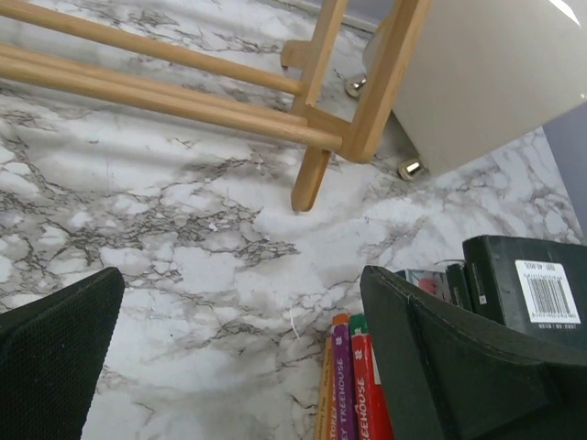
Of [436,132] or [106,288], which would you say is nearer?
[106,288]

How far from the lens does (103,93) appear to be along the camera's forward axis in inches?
10.13

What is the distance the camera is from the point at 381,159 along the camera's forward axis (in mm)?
509

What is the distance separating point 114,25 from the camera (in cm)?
38.3

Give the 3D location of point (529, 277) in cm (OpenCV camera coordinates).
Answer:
(12.0, 2.9, 21.2)

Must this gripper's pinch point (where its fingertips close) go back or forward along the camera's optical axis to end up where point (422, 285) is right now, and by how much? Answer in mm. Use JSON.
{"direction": "forward", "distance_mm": 105}

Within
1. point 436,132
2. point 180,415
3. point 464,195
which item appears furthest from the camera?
point 464,195

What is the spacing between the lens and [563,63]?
34.3 centimetres

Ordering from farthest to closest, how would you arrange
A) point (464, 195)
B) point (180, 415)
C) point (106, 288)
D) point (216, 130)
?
point (464, 195), point (216, 130), point (180, 415), point (106, 288)

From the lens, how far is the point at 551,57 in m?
0.34

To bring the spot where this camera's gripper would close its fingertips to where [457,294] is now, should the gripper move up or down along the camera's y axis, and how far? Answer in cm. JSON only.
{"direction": "down", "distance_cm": 2.0}

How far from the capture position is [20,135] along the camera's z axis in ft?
0.99

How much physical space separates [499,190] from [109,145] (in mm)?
543

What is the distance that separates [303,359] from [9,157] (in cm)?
29.9

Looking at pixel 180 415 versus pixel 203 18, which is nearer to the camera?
pixel 180 415

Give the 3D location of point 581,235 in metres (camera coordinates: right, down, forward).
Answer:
(0.473, 0.025, 0.690)

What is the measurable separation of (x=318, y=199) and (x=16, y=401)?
1.223ft

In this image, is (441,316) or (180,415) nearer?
(441,316)

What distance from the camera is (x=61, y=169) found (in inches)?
12.23

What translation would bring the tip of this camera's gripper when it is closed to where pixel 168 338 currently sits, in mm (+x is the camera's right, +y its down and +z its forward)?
(-80, 74, 160)

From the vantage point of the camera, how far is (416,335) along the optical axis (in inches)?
4.01

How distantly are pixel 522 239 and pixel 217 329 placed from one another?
0.23 metres

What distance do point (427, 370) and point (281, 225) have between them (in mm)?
309

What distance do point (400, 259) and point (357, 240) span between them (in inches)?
2.39

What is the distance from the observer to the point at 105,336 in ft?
0.41

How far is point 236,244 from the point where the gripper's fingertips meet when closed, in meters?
0.22

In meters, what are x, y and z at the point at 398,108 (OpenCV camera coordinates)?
(0.119, -0.127, 0.465)
